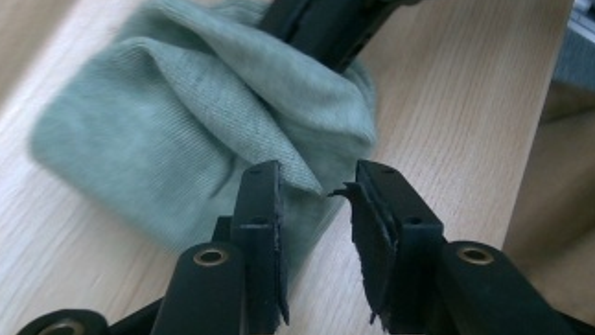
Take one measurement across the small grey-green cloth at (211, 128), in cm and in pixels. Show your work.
Actual size ≈ 5.6 cm
Edge pixels: (146, 229), (270, 37)
Size in pixels = √((270 - 146)² + (229 - 37)²) = 229 px
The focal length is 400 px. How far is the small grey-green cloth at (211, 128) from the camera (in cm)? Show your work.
Distance = focal length × actual size / size in pixels = 400 × 5.6 / 229 = 9.8 cm
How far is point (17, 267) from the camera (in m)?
0.117
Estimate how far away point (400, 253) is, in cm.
7.3
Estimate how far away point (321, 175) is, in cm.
11.3
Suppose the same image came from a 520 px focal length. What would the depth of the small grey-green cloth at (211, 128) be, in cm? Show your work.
Distance = focal length × actual size / size in pixels = 520 × 5.6 / 229 = 12.7 cm
